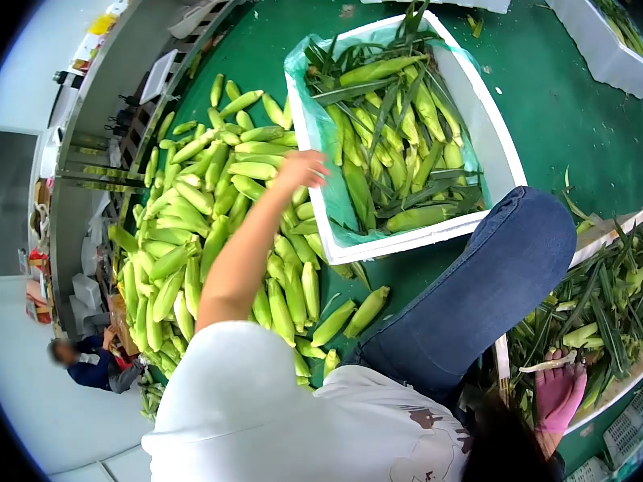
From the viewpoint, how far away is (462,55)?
0.374m

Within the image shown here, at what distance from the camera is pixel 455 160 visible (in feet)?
2.006

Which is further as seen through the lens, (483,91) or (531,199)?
(483,91)

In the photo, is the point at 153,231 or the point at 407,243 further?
the point at 153,231

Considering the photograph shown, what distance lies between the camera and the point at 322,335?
82.4cm

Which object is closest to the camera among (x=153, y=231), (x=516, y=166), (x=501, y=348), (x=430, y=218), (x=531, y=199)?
(x=531, y=199)

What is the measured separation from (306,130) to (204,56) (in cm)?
149.7

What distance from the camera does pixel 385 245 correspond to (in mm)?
468

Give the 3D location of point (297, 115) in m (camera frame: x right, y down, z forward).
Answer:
(-0.062, -0.308, 0.550)

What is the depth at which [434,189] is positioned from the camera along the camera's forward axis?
63.3 cm

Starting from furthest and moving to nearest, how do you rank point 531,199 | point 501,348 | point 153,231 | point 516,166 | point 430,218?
point 153,231 > point 430,218 > point 516,166 > point 501,348 > point 531,199

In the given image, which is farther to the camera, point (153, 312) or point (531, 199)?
point (153, 312)

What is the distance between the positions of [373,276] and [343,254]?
33.0 cm

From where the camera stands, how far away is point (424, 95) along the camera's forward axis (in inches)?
22.48

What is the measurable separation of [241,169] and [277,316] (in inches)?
20.62

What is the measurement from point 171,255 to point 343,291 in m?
0.578

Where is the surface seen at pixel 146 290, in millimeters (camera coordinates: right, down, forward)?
(-644, 181, 727)

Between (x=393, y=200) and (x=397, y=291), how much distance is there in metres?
0.307

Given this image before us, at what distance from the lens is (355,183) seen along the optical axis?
0.669 metres

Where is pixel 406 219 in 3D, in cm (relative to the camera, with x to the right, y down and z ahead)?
(23.0, -5.8, 64.2)

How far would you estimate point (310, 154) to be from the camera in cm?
45.2

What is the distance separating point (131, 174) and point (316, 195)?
5.467 feet

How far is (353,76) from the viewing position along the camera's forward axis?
61.2 centimetres
